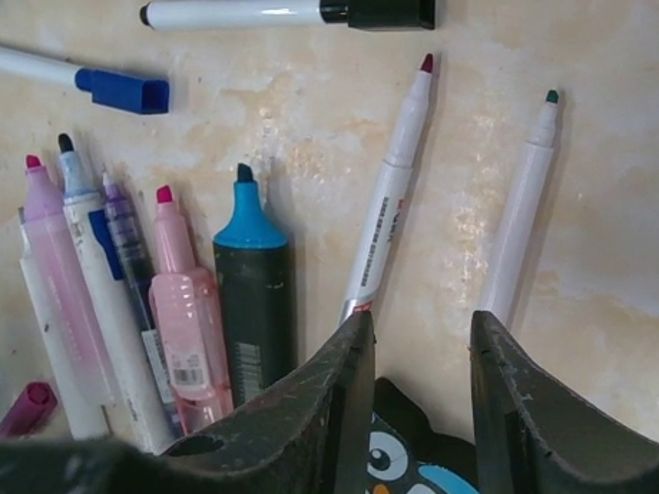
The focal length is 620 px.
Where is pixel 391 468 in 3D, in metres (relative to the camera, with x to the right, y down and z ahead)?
(0.021, 0.073, 0.203)

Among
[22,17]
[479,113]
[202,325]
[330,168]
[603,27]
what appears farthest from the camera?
[22,17]

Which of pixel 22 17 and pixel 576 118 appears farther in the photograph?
pixel 22 17

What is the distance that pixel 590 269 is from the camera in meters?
0.17

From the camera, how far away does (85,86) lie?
0.24 metres

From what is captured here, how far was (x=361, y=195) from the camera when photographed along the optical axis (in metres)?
0.21

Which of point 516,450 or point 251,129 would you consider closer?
point 516,450

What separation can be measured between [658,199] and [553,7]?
62 mm

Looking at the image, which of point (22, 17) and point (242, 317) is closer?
point (242, 317)

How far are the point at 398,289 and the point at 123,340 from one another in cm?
11.5

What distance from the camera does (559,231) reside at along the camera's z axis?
177 mm

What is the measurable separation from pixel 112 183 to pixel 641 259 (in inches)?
7.56

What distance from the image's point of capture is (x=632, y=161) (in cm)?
16.3

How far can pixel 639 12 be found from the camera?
0.15 metres

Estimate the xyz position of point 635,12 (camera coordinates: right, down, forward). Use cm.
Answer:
(8.2, -6.4, 15.4)

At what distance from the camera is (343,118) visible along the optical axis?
0.20 metres

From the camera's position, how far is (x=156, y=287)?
0.24 m

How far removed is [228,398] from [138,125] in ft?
0.35

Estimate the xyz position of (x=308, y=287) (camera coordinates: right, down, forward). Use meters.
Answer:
(-0.006, 0.014, 0.225)

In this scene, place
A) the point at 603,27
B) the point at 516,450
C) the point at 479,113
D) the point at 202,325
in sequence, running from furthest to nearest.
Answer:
the point at 202,325 > the point at 479,113 > the point at 603,27 > the point at 516,450

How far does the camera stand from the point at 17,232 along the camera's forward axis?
29.1 centimetres

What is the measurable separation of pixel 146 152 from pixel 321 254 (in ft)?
0.26
